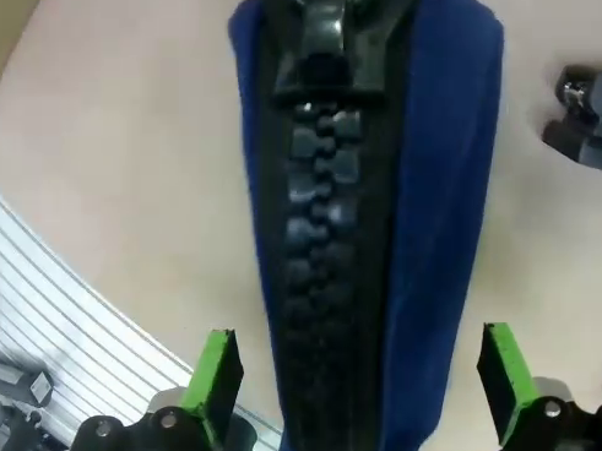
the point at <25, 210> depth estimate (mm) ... 202
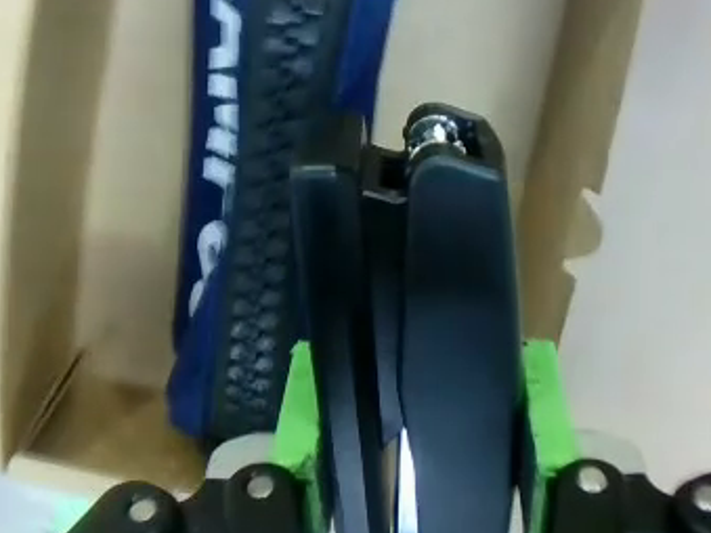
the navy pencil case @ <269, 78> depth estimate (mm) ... 190
